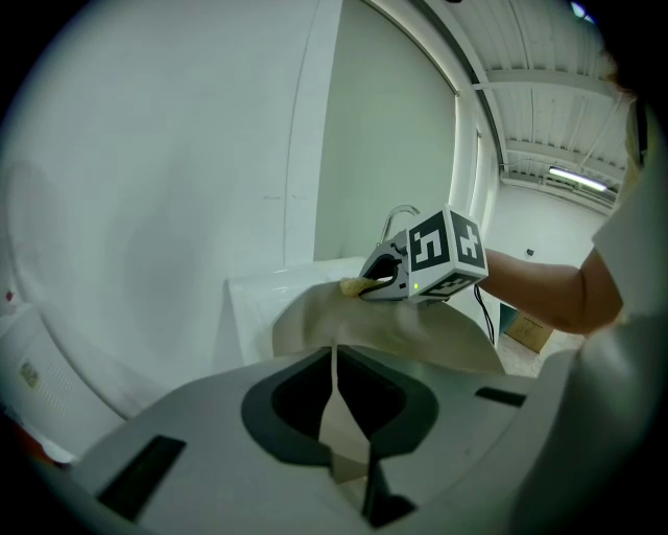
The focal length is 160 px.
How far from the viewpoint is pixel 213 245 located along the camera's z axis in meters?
0.33

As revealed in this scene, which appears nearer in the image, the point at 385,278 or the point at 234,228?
the point at 385,278

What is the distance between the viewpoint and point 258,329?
265 millimetres

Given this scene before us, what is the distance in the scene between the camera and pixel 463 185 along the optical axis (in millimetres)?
1257

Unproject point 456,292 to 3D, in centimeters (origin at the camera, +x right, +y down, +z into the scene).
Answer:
(14.4, 3.0, 15.7)

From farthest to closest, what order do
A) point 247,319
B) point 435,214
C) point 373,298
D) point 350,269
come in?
point 350,269, point 247,319, point 373,298, point 435,214

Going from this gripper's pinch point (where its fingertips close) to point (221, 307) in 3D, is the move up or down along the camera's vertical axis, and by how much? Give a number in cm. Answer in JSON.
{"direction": "down", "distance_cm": 6.2}

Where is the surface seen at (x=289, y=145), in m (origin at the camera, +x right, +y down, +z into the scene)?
(-0.116, -0.313, 0.340)

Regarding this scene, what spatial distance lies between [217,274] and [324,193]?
46.7 cm

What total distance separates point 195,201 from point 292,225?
25.1 cm

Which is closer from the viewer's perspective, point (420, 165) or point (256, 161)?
point (256, 161)

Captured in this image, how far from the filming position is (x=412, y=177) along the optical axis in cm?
88.0

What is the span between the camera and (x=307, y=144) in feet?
1.18

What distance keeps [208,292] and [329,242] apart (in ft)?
1.60

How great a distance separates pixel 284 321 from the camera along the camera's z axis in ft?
0.66

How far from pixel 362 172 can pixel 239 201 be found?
21.82 inches

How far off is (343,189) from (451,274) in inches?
24.19

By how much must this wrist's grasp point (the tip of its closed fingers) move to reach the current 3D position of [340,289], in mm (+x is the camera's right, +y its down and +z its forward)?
(3, -11, 174)

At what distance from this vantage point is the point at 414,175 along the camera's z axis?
2.899 feet

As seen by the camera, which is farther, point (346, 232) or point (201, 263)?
point (346, 232)

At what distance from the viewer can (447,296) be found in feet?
0.55

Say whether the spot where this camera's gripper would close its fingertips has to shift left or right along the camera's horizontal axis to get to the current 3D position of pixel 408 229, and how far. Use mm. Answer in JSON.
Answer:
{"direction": "right", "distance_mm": 80}

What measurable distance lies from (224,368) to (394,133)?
1.31m

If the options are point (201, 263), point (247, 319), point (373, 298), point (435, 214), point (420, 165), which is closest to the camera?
point (435, 214)

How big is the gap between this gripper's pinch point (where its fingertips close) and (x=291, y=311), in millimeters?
133

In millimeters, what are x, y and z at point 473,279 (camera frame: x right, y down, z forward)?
(141, 13, 130)

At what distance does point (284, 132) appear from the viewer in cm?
31.9
